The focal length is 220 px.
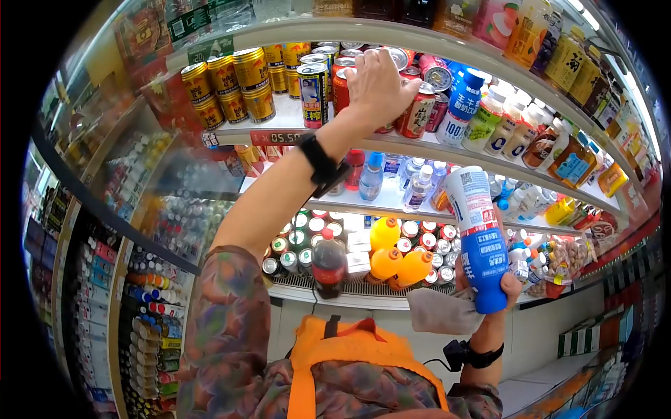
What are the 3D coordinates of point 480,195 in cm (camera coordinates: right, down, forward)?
(15.2, -2.3, 21.6)

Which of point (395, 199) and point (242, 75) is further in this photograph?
point (395, 199)

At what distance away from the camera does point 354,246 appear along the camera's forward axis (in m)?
0.649

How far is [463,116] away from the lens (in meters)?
0.334

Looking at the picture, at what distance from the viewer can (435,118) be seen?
1.292 feet

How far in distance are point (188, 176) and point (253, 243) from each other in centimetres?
98.6

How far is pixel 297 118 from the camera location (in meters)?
0.435

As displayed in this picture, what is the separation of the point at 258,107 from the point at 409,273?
0.600m

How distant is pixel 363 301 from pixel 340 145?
0.690m

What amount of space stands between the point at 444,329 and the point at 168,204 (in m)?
1.128

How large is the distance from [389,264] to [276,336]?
1.065m

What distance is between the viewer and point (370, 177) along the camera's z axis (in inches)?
22.93

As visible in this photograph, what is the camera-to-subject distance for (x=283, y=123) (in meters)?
0.430

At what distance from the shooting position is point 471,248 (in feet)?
0.696

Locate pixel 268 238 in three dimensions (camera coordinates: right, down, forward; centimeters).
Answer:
(-9.8, 2.9, 24.1)

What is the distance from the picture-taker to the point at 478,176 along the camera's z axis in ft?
0.722

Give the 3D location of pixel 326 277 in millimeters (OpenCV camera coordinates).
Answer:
(-71, 188, 623)

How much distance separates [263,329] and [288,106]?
1.545 feet

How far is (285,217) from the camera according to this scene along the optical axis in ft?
0.792
